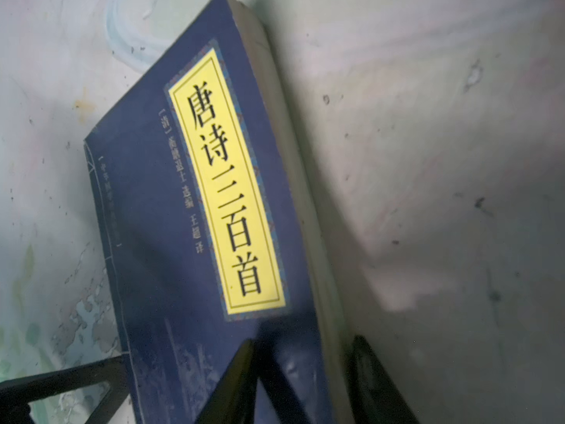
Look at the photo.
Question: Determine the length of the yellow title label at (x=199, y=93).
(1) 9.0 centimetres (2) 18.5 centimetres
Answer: (1) 9.0 centimetres

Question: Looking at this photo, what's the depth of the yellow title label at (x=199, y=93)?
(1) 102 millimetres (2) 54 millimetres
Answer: (1) 102 millimetres

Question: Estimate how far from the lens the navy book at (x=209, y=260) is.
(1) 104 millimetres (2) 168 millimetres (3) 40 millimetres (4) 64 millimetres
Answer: (1) 104 millimetres

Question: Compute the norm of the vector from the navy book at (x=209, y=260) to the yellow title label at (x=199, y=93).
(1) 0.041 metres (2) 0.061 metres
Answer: (2) 0.061 metres

